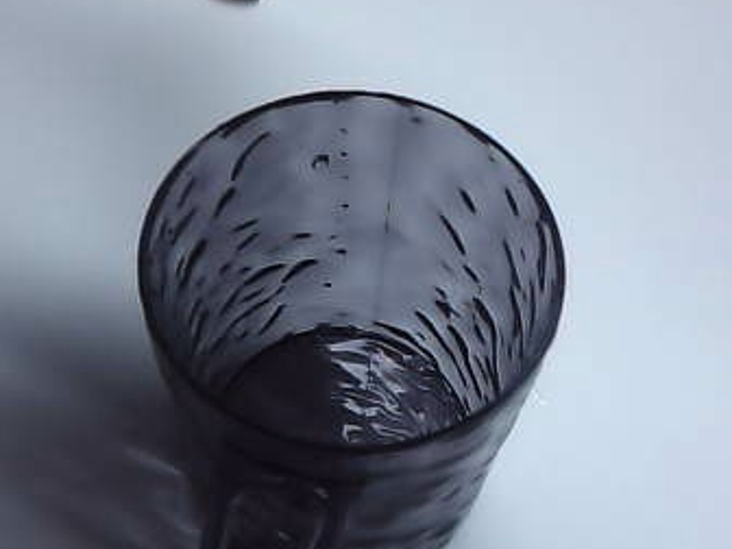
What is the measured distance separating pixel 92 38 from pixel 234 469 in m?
0.21

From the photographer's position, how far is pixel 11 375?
26.7 cm

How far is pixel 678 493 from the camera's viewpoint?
0.26m

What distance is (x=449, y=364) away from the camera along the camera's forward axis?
0.26 m

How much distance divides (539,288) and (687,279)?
124 mm

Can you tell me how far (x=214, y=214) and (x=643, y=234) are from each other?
151mm

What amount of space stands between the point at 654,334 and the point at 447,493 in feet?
0.38

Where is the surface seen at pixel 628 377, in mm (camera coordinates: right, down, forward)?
(72, 29, 276)

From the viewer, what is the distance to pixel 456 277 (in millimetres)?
231

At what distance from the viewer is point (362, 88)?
0.33 m

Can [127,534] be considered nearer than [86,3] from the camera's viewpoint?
Yes

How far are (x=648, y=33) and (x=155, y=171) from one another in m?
0.17

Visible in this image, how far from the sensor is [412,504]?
0.19 meters

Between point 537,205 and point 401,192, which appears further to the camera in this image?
point 401,192

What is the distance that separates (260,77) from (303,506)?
0.19m

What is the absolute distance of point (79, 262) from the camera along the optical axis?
0.29m

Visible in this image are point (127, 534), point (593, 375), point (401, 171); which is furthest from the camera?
point (593, 375)

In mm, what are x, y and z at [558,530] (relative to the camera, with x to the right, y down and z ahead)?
(49, 65, 252)

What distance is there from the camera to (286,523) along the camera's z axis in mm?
173

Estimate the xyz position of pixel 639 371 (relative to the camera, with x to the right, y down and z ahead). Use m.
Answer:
(0.075, 0.027, 0.277)

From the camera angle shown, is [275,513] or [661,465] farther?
[661,465]

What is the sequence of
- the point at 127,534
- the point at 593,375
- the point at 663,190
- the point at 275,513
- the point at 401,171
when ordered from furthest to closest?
1. the point at 663,190
2. the point at 593,375
3. the point at 127,534
4. the point at 401,171
5. the point at 275,513

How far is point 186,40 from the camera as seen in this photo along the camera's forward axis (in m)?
0.34
